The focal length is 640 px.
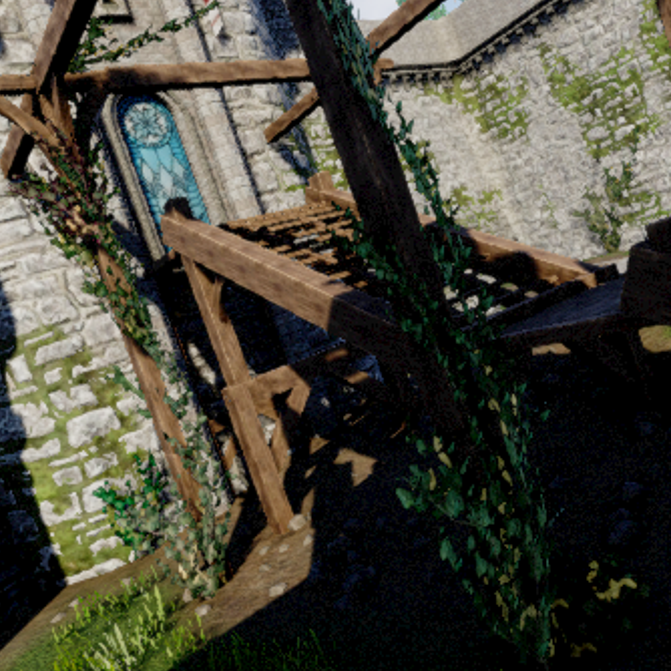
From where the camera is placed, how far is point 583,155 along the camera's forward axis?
32.6 meters

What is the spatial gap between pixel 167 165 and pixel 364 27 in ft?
76.2

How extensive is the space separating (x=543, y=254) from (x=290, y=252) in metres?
3.88

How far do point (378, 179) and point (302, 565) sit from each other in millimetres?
6411

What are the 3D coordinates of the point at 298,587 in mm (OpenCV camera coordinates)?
(-455, 3267, 8496)

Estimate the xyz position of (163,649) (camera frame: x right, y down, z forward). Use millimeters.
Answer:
(-2088, 3867, 8192)

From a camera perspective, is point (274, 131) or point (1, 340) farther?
point (274, 131)

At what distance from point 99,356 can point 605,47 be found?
28634 millimetres

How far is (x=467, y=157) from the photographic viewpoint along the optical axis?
3675 centimetres

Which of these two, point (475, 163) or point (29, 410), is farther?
point (475, 163)

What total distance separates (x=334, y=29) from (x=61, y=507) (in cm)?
1096

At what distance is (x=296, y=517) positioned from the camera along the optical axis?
10651mm

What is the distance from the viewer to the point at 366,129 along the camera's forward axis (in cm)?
441

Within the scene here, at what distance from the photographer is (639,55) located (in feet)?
94.9

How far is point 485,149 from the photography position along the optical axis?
122ft

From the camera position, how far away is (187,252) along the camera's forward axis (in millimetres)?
10432

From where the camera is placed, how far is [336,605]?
7.48 metres

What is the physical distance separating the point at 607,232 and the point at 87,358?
28.2m

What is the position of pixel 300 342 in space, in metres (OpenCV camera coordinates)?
(-0.75, 0.14, 14.55)

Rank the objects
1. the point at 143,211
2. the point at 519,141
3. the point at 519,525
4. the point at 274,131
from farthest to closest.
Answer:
the point at 519,141, the point at 274,131, the point at 143,211, the point at 519,525

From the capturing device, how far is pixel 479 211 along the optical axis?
36.0 meters

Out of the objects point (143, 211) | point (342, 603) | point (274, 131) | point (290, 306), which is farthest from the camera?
point (274, 131)
